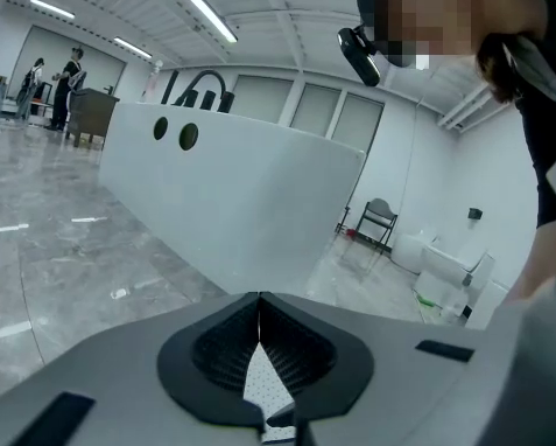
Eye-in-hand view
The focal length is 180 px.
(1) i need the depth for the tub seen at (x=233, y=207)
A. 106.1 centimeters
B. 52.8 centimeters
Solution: B. 52.8 centimeters
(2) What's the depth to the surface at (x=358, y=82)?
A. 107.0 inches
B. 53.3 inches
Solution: A. 107.0 inches
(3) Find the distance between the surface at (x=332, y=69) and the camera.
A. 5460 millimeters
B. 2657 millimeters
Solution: B. 2657 millimeters
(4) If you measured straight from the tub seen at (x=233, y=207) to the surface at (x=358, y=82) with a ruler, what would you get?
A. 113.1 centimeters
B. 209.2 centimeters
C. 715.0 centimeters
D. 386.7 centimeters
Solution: D. 386.7 centimeters
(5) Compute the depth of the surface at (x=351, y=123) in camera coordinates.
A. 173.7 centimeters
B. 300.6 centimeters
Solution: B. 300.6 centimeters
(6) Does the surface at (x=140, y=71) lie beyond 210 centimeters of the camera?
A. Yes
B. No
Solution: A. Yes
